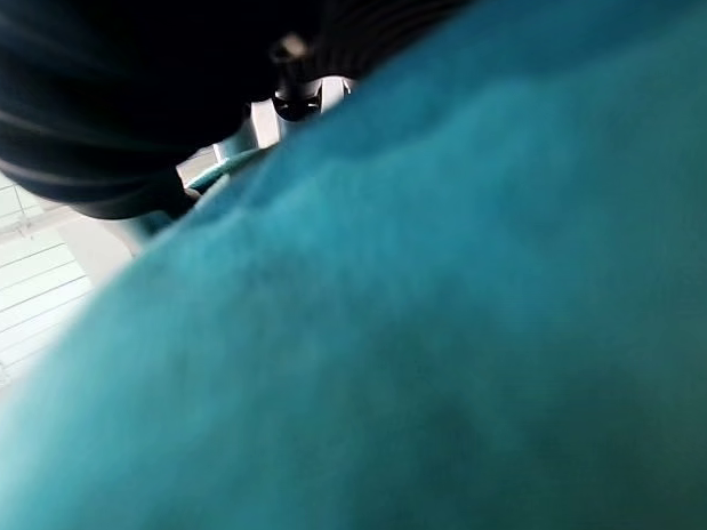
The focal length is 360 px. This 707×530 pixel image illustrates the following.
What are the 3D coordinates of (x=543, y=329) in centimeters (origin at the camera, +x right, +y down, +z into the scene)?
(2.8, 1.0, 5.6)

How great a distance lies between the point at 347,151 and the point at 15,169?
63 millimetres

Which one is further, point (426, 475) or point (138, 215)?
point (138, 215)

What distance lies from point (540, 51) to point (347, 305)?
60 millimetres

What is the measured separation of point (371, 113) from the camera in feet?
0.201

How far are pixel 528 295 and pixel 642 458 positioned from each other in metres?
0.026

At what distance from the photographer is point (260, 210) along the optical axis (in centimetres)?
7.7

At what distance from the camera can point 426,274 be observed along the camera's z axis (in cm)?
7.4

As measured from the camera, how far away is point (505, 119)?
6.7 centimetres

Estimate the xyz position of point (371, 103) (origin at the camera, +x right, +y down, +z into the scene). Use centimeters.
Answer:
(0.3, -2.7, 6.2)

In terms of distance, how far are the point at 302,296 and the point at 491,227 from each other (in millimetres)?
35

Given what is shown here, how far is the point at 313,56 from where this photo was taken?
0.220ft

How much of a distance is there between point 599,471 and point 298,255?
2.32 inches

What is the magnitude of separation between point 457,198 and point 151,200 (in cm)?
7.0

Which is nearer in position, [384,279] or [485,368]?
[485,368]

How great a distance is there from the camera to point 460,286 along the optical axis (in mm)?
62

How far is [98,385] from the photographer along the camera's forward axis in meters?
0.065

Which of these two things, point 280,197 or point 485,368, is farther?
point 280,197

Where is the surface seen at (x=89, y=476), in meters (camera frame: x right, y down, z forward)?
(-0.044, 0.035, 0.056)

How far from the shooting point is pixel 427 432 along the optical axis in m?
0.054

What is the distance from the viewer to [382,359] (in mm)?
59
